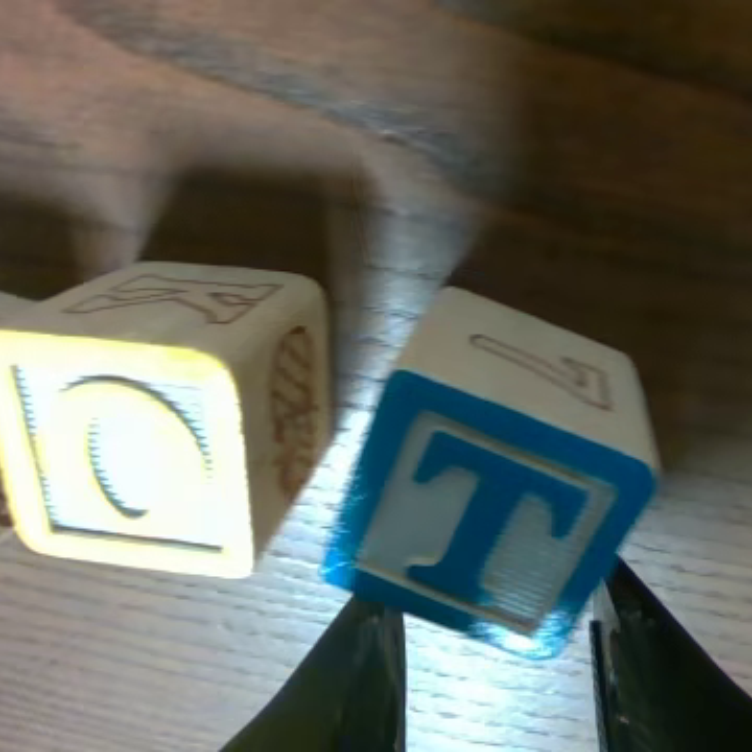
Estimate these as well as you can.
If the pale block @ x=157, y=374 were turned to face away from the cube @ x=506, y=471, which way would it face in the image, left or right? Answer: Left
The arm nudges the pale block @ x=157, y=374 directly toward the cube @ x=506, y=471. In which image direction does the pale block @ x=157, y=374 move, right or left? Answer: Right
